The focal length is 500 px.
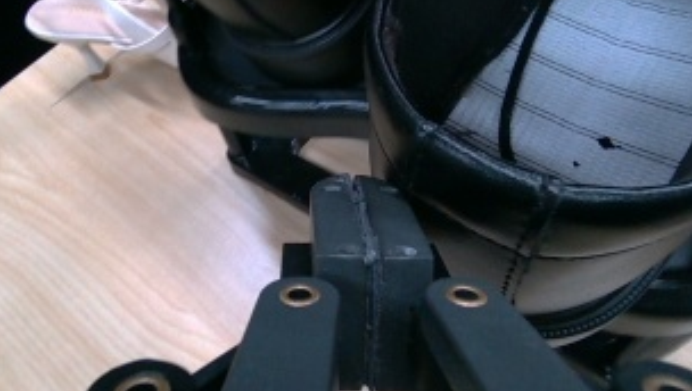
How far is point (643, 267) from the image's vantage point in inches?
3.84

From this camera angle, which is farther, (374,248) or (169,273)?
(169,273)

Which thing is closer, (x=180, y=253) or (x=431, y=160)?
(x=431, y=160)

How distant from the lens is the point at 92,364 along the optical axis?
0.277m

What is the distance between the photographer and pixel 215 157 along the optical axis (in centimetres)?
35.1

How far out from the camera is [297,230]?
310 millimetres

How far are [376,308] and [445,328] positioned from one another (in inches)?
0.69

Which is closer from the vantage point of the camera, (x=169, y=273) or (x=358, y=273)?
(x=358, y=273)

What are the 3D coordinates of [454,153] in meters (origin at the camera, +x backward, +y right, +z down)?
(-0.084, 0.018, -0.007)

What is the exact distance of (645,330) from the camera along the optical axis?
0.163 m

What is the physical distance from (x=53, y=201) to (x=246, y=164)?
0.497 feet

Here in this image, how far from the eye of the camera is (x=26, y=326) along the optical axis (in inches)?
11.61

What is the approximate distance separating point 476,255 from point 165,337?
9.19 inches

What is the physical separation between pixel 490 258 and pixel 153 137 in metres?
0.329

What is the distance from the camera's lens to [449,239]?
0.104 m

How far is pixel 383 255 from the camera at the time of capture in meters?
0.082

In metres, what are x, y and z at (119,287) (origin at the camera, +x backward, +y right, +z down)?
(-0.302, -0.143, 0.058)
